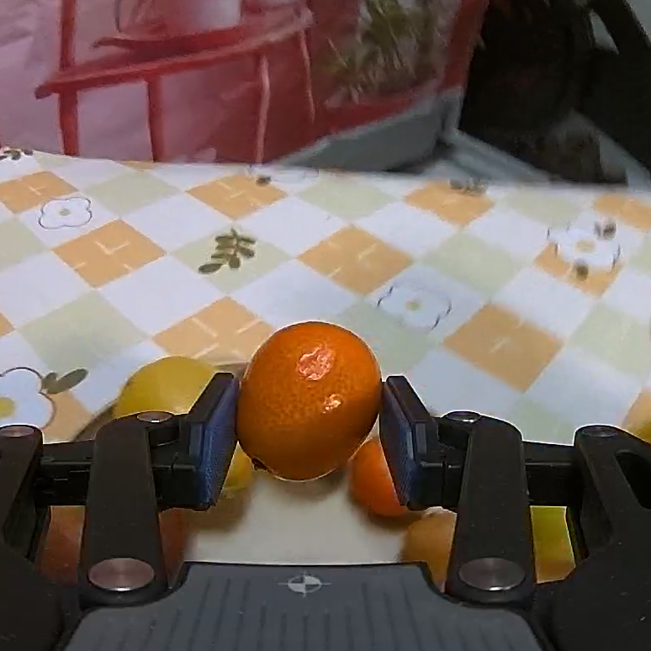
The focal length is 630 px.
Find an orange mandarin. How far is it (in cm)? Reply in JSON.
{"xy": [309, 399], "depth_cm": 13.7}
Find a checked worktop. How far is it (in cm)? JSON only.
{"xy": [286, 243], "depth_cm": 41.5}
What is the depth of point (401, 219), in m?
0.45
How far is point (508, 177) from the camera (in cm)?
137.3
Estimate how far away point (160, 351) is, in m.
0.33
